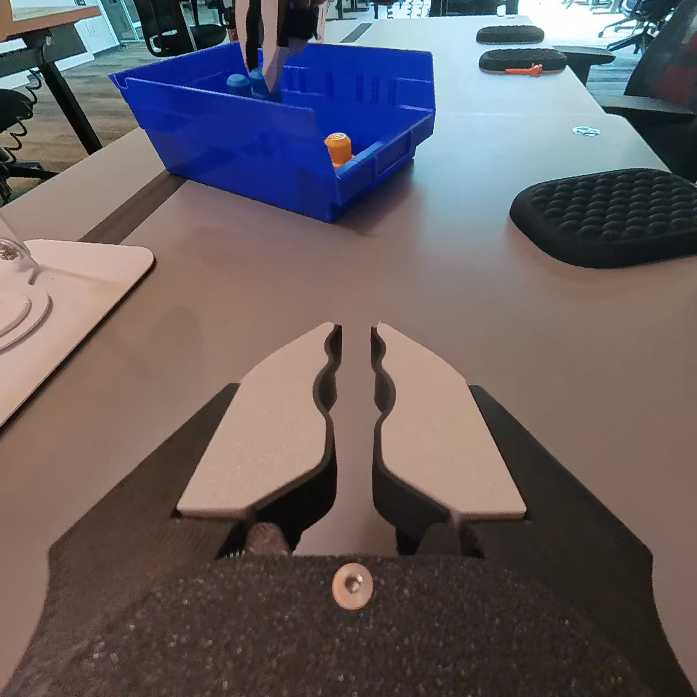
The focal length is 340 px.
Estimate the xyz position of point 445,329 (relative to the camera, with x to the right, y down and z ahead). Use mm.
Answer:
(71, -14, 245)

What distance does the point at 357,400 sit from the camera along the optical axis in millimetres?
212

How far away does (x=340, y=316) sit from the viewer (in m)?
0.26

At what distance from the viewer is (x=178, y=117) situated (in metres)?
0.36

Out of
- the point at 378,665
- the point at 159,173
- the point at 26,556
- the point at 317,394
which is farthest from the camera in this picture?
the point at 159,173

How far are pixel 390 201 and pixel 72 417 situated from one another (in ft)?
1.11

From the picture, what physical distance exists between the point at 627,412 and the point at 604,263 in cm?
14.2

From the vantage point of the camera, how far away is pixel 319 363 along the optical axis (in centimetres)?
10.1

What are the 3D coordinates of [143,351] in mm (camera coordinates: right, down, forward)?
(-148, 2, 251)

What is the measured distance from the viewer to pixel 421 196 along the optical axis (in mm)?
374

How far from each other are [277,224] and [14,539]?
30.2cm

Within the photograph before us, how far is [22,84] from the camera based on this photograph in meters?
3.25

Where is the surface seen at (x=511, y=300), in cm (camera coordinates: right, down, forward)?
(12.7, -3.7, 26.0)

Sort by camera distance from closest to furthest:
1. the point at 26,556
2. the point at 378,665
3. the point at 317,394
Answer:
the point at 378,665
the point at 317,394
the point at 26,556

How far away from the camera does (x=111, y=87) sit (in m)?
3.65

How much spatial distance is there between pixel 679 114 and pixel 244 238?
33.86 inches

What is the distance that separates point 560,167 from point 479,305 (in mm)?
279

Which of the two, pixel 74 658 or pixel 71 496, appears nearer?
pixel 74 658

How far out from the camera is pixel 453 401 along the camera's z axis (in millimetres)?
88

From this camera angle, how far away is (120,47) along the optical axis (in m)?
4.88

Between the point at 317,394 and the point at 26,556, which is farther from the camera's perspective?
the point at 26,556

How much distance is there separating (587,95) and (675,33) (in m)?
0.60
